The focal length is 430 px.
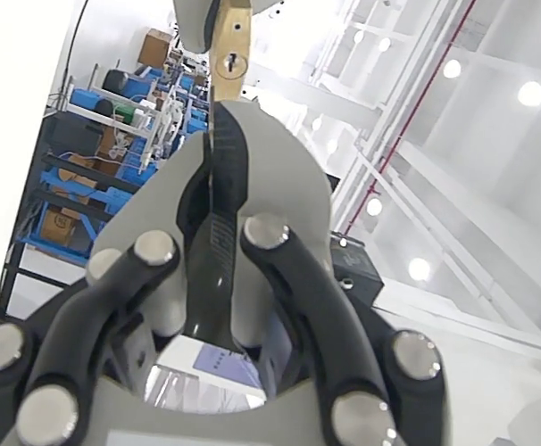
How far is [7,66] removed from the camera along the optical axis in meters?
0.32

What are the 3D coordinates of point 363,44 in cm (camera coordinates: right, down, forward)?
(159.7, -284.7, 676.8)

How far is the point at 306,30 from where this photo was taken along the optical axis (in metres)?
6.52

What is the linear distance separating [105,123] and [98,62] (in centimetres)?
106.3

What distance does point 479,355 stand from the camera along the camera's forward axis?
395.8 centimetres

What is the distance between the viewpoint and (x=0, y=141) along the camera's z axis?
14.65 inches

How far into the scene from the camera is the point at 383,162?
6623 mm

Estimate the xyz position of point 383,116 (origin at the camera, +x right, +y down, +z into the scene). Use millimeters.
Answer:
(1736, -1580, 6490)

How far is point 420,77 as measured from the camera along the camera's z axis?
621.2 centimetres

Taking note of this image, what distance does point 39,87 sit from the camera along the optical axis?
1.336 feet

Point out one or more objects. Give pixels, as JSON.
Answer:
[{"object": "dark key", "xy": [211, 251]}, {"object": "keyhole", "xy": [229, 64]}]

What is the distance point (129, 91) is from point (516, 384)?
13.830ft

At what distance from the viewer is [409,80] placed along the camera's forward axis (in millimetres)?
6263
